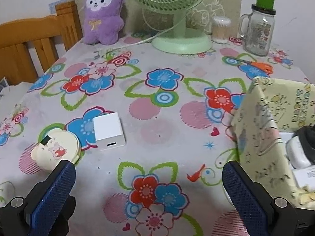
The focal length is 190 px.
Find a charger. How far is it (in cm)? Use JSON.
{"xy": [109, 132], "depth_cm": 24.8}
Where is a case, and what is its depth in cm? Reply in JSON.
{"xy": [56, 149], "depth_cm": 24.6}
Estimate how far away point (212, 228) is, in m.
0.165
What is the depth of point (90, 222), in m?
0.177
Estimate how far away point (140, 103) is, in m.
0.325
